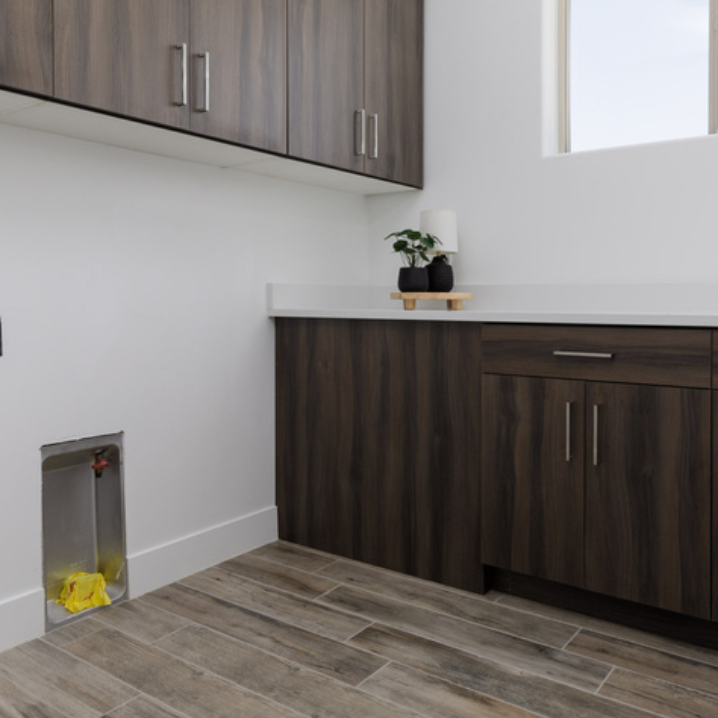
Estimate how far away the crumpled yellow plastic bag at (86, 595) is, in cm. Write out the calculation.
Opposite edges: (56, 602), (110, 602)
True size ≈ 15.9 cm
Size in pixels = 110 - 56 = 54 px
Focal length ≈ 730 px
Distance = focal length * true size / size in pixels = 730 * 15.9 / 54 = 214.9 cm
